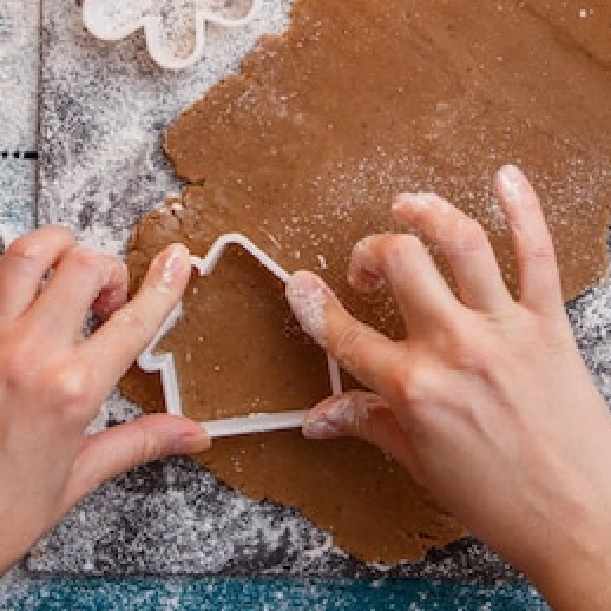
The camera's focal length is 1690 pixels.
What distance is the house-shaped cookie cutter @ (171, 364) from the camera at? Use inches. 31.4 in.
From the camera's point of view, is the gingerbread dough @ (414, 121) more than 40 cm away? Yes.
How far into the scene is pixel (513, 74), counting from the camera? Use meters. 0.820 m.
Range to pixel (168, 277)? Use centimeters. 77.3 cm.
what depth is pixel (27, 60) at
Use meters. 0.831 m.
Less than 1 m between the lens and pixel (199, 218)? Yes.
